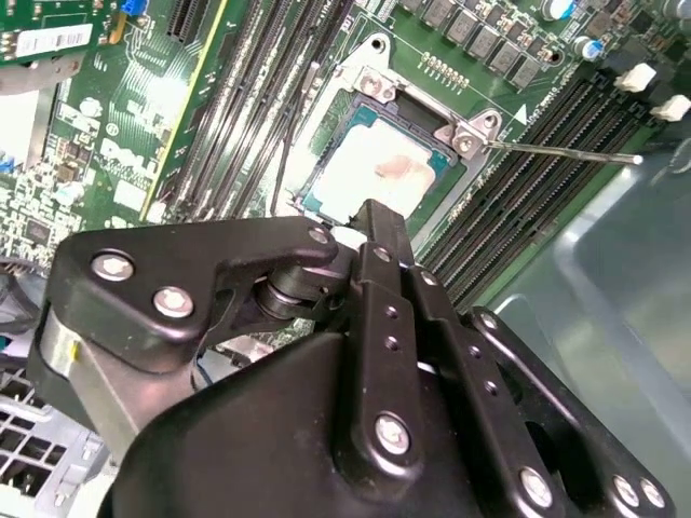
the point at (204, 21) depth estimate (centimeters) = 16.4
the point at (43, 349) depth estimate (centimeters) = 7.8
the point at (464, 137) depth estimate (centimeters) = 17.9
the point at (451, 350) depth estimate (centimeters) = 9.6
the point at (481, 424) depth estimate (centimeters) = 7.7
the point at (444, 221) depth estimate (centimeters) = 20.6
